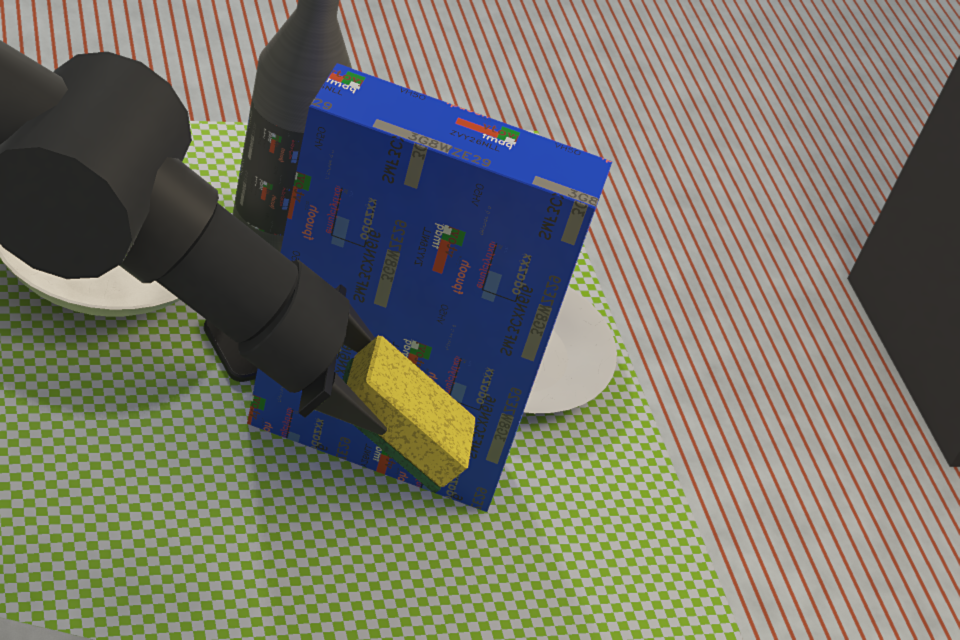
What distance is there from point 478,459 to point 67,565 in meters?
0.307

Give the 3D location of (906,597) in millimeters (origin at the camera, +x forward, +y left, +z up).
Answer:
(2335, -576, -375)

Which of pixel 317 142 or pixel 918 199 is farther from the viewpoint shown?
pixel 918 199

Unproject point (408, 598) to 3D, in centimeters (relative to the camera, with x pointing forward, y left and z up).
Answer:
(125.3, 5.2, -20.2)

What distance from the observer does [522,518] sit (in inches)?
52.46

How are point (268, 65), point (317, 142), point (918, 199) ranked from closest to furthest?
point (317, 142) → point (268, 65) → point (918, 199)

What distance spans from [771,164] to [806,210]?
121mm

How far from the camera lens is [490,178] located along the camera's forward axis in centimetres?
112.6

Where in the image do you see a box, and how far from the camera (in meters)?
(435, 257), 1.181 meters

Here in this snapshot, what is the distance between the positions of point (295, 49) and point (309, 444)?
0.305 meters

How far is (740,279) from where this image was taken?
2.745m

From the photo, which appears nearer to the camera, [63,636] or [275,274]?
[275,274]

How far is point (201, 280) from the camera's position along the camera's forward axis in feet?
3.353

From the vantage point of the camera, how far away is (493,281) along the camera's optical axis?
1181 mm

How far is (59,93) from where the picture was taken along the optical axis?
0.988m

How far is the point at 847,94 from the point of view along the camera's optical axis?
3.208 metres

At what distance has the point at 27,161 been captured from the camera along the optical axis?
0.955 meters

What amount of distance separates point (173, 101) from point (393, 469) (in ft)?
1.325
